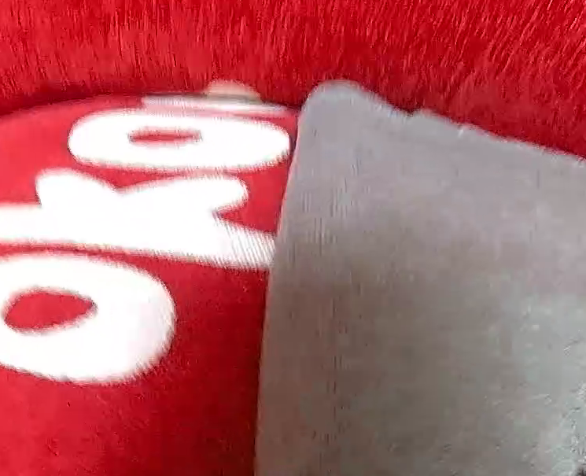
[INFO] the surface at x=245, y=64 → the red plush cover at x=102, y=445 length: 22.0 centimetres
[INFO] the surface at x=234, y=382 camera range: 16.1 centimetres
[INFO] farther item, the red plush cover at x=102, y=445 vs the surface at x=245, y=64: the surface at x=245, y=64
